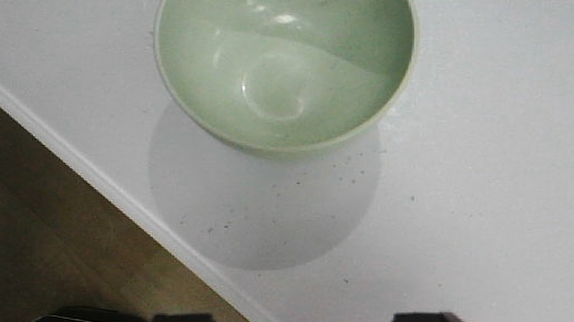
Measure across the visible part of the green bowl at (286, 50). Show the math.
Actual span ≈ 12.6 cm
Opposite edges: (156, 54), (412, 54)
Apparent span = 412 - 156 = 256 px
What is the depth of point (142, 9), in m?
0.359
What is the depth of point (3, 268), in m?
1.193
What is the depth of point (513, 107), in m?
0.337
